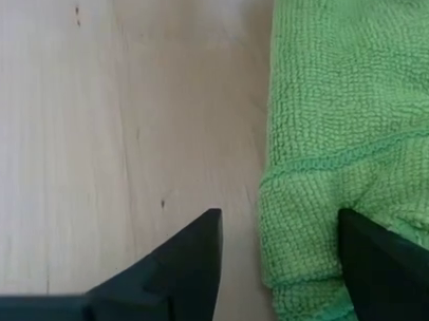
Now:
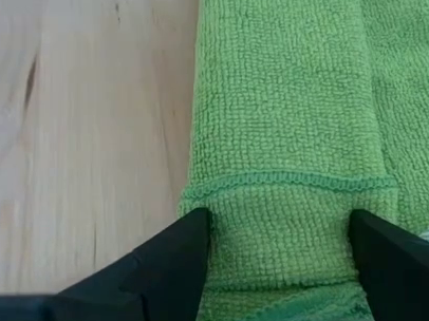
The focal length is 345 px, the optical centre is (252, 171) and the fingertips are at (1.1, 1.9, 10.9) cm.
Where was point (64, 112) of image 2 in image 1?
[16, 133]
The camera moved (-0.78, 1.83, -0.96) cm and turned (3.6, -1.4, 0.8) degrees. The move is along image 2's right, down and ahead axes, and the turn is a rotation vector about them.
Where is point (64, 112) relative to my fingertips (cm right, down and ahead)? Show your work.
Match in image 1: (16, 133)
Lens distortion: small
With the camera's turn undone = (16, 133) rotated by (-3.6, 1.4, -0.8) degrees = (29, 158)
Disparity in y = 158 − 112 = 46 px
Pixels from centre = 158 − 171 = -13 px
Depth = (focal length × move down − pixels from centre × move ahead) / disparity = (345 × 1.83 − (-13) × (-0.96)) / 46 = (631.35 − 12.48) / 46 = 618.87 / 46 = 13.5 cm
Right of the camera = (x − centre x) × depth / focal length = (64 − 252) × 13.5 / 345 = -7.4 cm
Down from the camera = (y − centre y) × depth / focal length = (112 − 171) × 13.5 / 345 = -2.3 cm
Offset = (right, down, depth) − fingertips = (-7.4, -2.3, 13.5) − (1.1, 1.9, 10.9) = (-8.5, -4.2, 2.6) cm
Is that point where the fingertips would close? no
